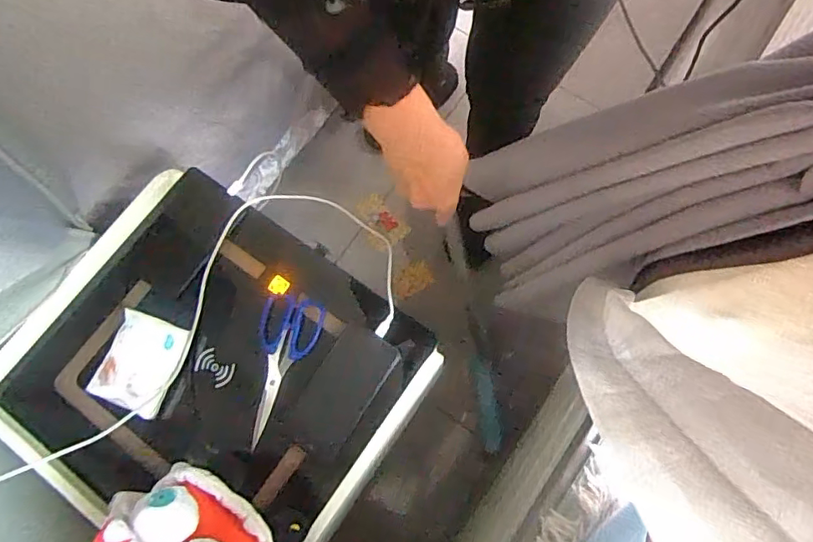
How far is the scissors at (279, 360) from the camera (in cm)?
67.2
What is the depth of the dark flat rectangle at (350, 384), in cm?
66.4
